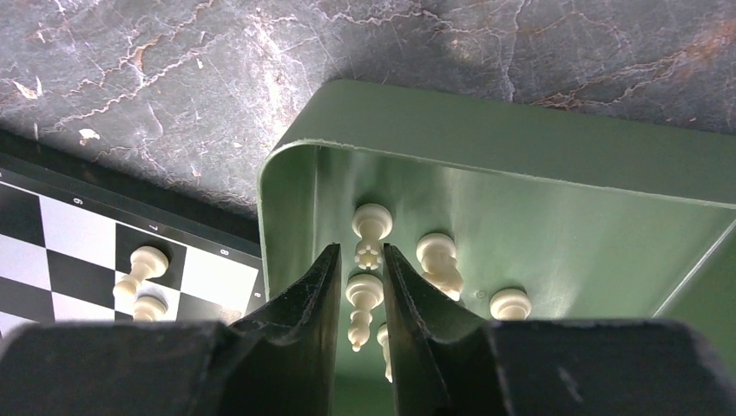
Prompt: What's the depth to the surface at [443, 198]?
[a] 16 centimetres
[b] 24 centimetres
Response: a

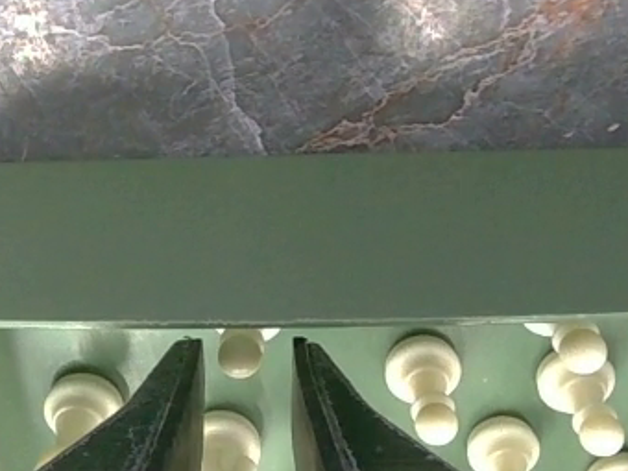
Prompt: What's the depth to the surface at [460, 361]?
[a] 17 centimetres
[b] 30 centimetres
Response: a

